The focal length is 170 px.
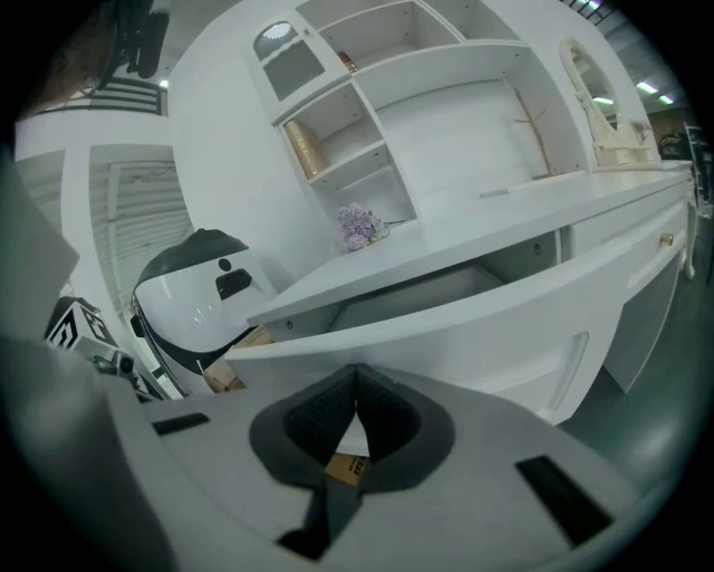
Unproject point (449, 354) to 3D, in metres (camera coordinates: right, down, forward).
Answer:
(0.061, 0.047, 0.099)

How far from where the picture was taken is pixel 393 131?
537 millimetres

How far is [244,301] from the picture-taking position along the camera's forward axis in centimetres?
58.5

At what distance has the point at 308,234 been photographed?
0.797 m

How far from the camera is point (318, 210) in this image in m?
0.500

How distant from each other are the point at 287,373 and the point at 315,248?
74.6cm

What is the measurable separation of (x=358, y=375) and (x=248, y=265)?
74.6 cm

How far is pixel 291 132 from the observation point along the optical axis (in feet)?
1.353

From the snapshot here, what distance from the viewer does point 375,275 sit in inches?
5.85

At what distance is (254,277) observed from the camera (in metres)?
0.671

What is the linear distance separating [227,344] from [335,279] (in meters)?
0.518

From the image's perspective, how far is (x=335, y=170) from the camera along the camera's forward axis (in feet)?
1.463

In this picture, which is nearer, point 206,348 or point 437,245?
point 437,245

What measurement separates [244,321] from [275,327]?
41.9 cm

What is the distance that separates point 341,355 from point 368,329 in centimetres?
2.8

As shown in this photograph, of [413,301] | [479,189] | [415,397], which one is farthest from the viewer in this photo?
[479,189]

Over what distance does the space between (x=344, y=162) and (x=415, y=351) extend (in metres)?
0.511

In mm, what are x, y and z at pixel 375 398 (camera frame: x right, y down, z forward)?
(10, 62, 81)

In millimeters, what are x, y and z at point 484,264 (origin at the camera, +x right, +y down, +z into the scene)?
(267, -41, 303)

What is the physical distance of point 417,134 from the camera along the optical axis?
521mm

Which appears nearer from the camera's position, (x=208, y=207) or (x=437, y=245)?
(x=437, y=245)

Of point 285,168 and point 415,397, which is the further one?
point 285,168

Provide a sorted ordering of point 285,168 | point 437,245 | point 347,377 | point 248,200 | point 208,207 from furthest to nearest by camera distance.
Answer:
point 208,207
point 248,200
point 285,168
point 437,245
point 347,377
